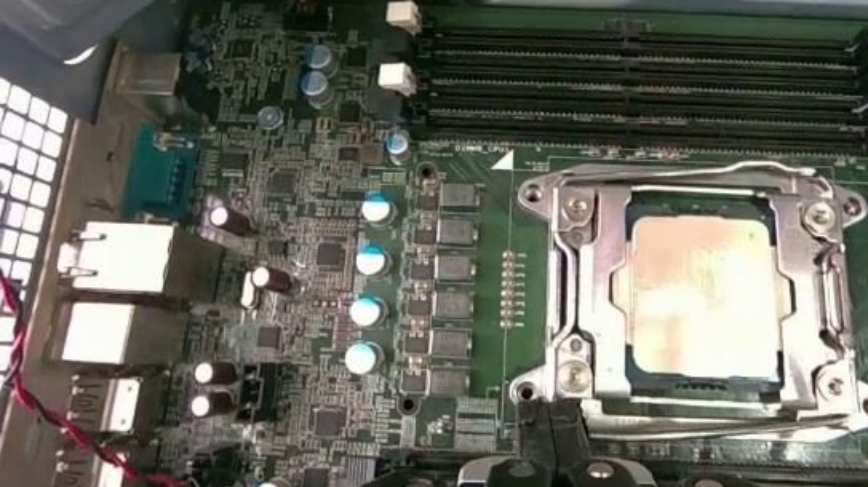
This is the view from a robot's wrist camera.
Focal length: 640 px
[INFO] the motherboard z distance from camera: 18.2 centimetres
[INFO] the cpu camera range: 17.2 centimetres
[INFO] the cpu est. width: 4.4 centimetres
